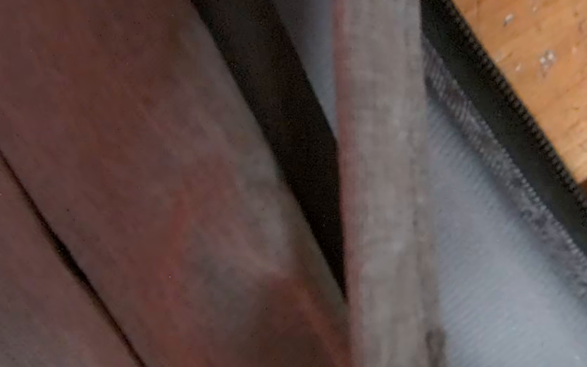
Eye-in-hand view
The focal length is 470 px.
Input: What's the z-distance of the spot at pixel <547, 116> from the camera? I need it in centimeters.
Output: ~10.1 cm
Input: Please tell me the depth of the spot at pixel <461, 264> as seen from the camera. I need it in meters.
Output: ~0.107 m
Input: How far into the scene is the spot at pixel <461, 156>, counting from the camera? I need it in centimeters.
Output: ~10.7 cm
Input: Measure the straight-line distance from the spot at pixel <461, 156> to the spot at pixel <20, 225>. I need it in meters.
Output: ~0.113 m
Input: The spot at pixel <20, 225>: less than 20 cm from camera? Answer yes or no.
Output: yes
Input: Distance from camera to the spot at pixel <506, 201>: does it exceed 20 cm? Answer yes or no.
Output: no
